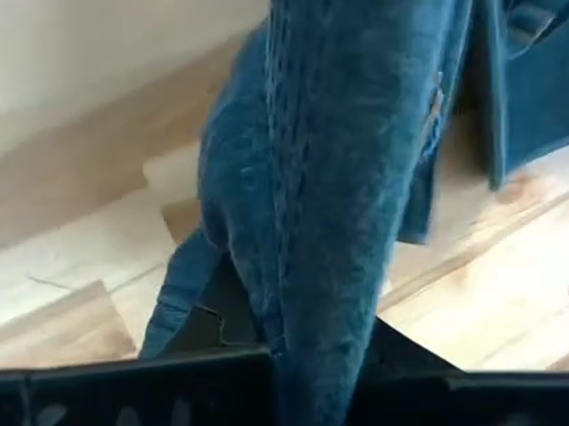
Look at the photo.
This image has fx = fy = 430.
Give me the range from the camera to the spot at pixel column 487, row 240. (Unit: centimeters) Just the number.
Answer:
32.8
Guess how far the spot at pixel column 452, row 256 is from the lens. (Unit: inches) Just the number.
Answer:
12.4
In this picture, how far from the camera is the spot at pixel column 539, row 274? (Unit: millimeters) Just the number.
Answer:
359
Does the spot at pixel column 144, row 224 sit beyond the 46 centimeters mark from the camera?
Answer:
no
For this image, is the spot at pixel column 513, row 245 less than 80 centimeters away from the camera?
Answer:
yes
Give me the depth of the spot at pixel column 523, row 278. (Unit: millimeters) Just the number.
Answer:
352
